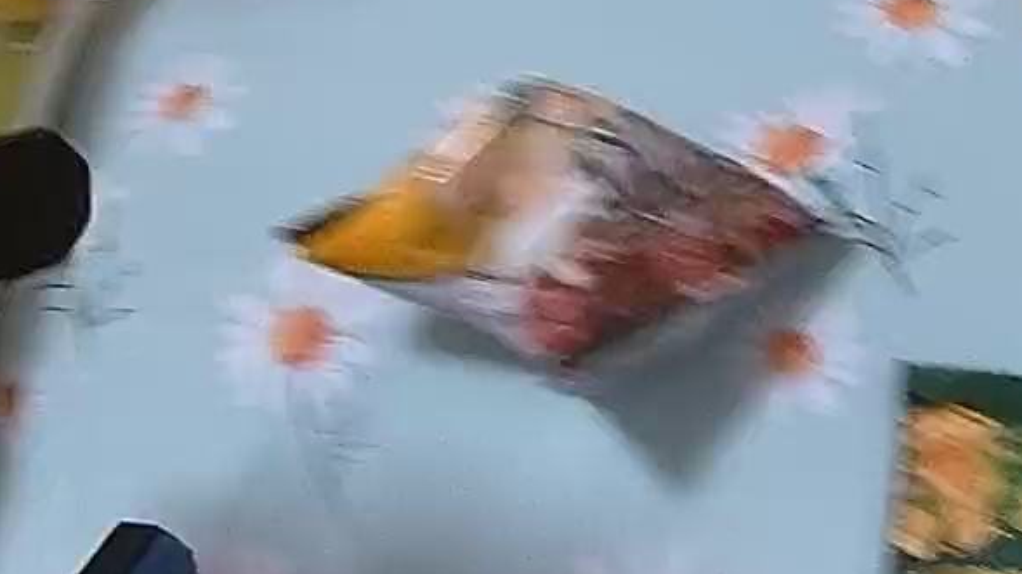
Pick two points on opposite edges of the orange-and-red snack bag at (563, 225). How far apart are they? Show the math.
Real span ≈ 7.5 cm
Edge pixels: (505, 352), (619, 105)
Span in the image = √((619 − 505)² + (352 − 105)²) = 272 px
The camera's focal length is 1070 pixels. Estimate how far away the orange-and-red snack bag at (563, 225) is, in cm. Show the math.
Distance = focal length × real span ÷ span in the image = 1070 × 7.5 ÷ 272 = 29.5 cm
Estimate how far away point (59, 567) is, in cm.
32.2
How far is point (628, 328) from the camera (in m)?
0.276
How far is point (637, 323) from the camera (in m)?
0.276
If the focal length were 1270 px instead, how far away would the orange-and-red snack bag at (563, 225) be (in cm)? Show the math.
Distance = focal length × real span ÷ span in the image = 1270 × 7.5 ÷ 272 = 35.0 cm
